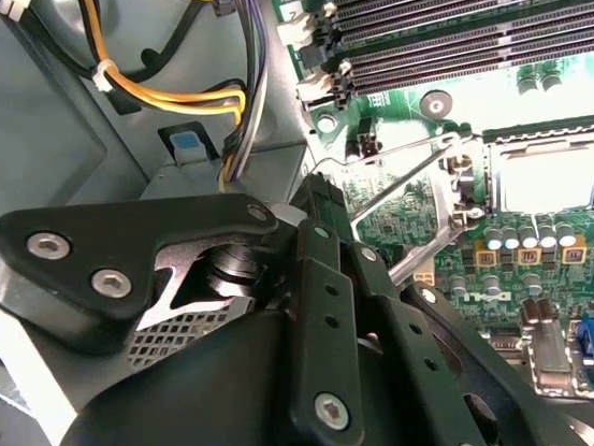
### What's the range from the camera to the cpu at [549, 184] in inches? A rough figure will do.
Approximately 7 in

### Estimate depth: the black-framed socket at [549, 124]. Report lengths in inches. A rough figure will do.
Approximately 6 in

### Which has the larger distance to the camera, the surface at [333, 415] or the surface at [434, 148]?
The surface at [434, 148]

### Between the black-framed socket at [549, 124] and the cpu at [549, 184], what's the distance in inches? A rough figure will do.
Approximately 1 in

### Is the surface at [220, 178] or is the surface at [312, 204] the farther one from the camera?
The surface at [220, 178]

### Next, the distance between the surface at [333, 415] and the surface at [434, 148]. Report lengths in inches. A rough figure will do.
Approximately 5 in

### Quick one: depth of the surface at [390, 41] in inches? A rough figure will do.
Approximately 6 in

